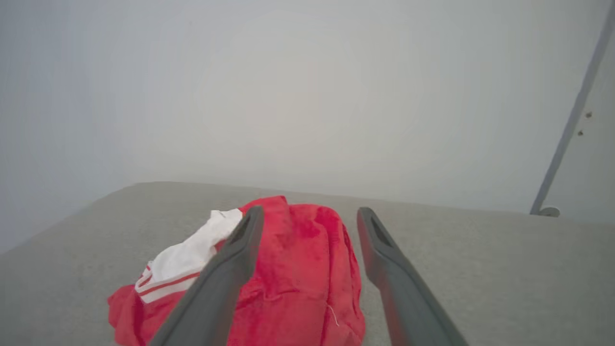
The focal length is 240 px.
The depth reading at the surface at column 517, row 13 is 14.8 inches.
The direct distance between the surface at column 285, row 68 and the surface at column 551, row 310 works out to 21.4 inches.
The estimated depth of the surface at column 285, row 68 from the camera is 20.3 inches.
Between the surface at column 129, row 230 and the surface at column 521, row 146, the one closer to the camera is the surface at column 129, row 230.
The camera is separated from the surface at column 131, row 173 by 31.5 inches.
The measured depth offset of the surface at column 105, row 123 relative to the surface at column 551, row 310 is 19.9 inches.
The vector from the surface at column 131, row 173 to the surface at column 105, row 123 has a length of 7.0 inches.
